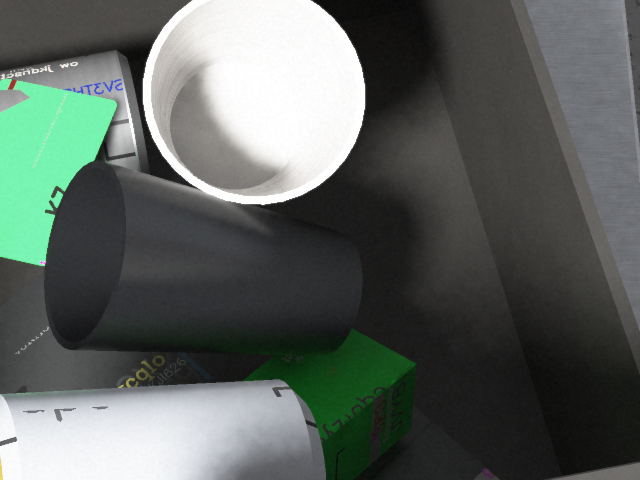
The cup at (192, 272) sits 797 millimeters from the camera.
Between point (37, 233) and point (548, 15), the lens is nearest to point (37, 233).
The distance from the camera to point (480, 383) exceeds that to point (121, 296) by 143 millimeters.
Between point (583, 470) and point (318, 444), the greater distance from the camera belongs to point (583, 470).
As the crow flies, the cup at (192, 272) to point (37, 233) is 112 millimeters.
